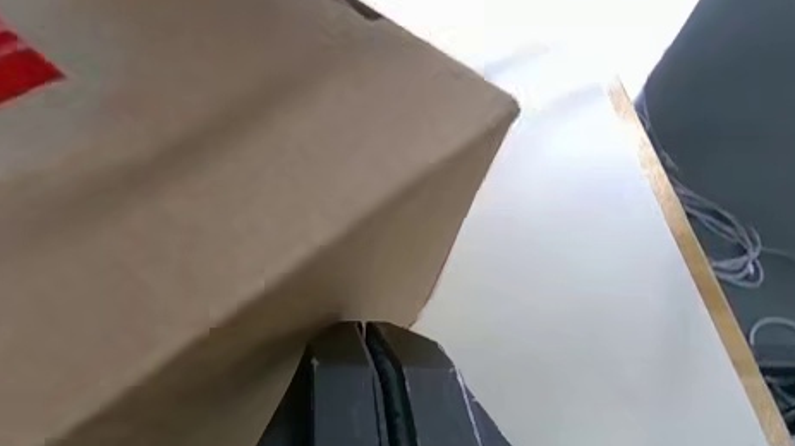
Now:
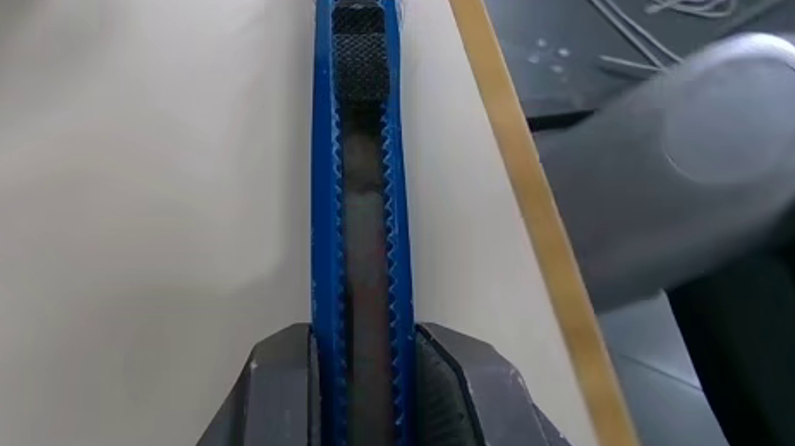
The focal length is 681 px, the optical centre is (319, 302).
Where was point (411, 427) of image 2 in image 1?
moved
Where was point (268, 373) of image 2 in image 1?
on the gripper
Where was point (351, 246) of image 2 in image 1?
moved
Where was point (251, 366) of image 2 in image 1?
on the gripper
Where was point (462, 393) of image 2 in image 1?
on the gripper
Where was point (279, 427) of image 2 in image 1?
on the gripper
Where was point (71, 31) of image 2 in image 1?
out of view
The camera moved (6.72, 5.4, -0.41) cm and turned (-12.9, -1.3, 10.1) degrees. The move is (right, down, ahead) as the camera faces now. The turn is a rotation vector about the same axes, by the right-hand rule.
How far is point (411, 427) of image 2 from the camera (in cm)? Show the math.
Same point in image 1: it moved, so can't triangulate
Estimated depth ≈ 8.7 cm
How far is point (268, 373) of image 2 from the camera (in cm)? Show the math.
Same point in image 1: it moves with the camera, so can't triangulate
Estimated depth ≈ 7.7 cm
